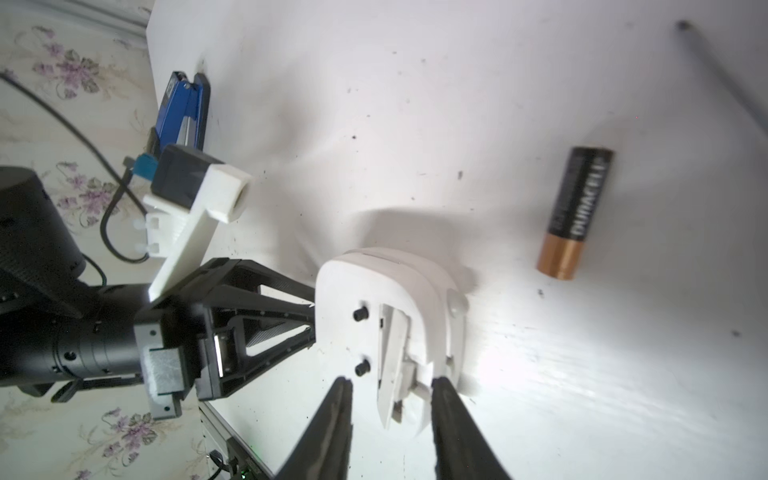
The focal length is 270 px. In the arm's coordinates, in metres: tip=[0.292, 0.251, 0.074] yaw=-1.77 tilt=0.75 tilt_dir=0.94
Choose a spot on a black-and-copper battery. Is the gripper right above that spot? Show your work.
Black-and-copper battery: at (588, 165)
Spot straight below the gripper: (458, 331)
Error right in the image ≈ 0.045 m
Error up in the image ≈ 0.073 m
Image right, in the arm's axes = (cos(yaw), sin(yaw)) = (cos(-1.77), sin(-1.77)) = (-0.198, -0.980)
Image up, in the arm's axes = (-sin(yaw), cos(yaw)) = (0.980, -0.198)
Move = error right × image right + error up × image up = 0.045 × (-0.198, -0.980) + 0.073 × (0.980, -0.198) = (0.063, -0.059) m
New position = tip + move = (0.292, 0.251) + (0.063, -0.059) = (0.355, 0.192) m
Distance to move = √(0.063² + (-0.059)²) = 0.086 m
Lined up (within 0.02 m)? 0.086 ≥ 0.02, so no
